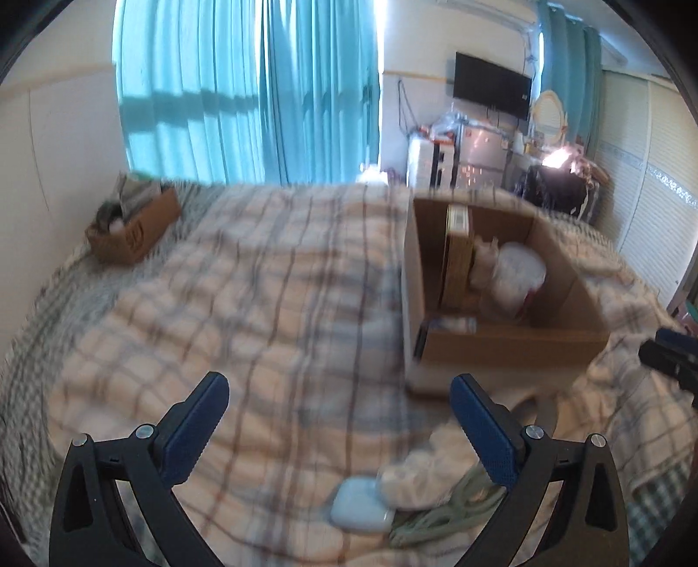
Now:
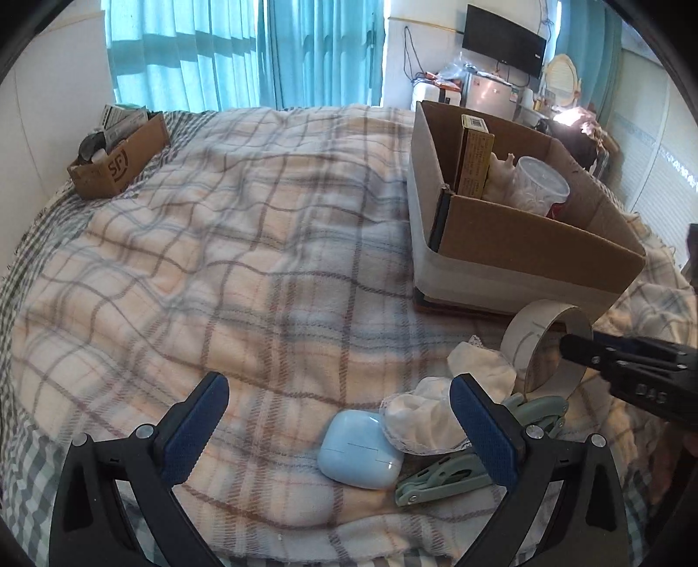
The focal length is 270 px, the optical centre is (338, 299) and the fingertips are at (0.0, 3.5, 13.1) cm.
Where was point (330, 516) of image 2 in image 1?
[340, 553]
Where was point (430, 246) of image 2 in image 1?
[414, 359]
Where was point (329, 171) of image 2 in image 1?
[332, 268]
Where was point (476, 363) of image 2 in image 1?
[450, 441]
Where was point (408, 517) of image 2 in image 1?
[400, 553]
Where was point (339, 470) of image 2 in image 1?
[346, 521]
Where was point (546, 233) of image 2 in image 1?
[512, 341]
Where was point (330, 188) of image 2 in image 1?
[333, 285]
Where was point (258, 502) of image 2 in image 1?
[285, 544]
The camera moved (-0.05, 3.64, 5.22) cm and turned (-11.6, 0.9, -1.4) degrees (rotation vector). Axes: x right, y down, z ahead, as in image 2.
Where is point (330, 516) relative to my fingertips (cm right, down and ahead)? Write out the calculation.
Match in image 1: (340, 553)
Lens distortion: too large to triangulate
Estimated depth ≈ 11.4 cm
Right of the camera ≈ -0.5 cm
Down from the camera ≈ 12.2 cm
Offset = (right, down, depth) - fingertips = (-0.5, 12.2, 11.4) - (0.0, 3.5, 13.1) = (-0.5, 8.7, -1.7) cm
Would the fingertips close on that exact spot? no
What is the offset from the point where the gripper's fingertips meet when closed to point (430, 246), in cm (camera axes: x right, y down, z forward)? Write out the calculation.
Match in image 1: (414, 359)
Lens distortion: too large to triangulate
Estimated depth ≈ 15.4 cm
Right of the camera ≈ 5.5 cm
Down from the camera ≈ -3.2 cm
Offset = (right, down, depth) - fingertips = (5.5, -3.2, 15.4) - (0.0, 3.5, 13.1) = (5.5, -6.7, 2.3) cm
Would the fingertips close on that exact spot? no
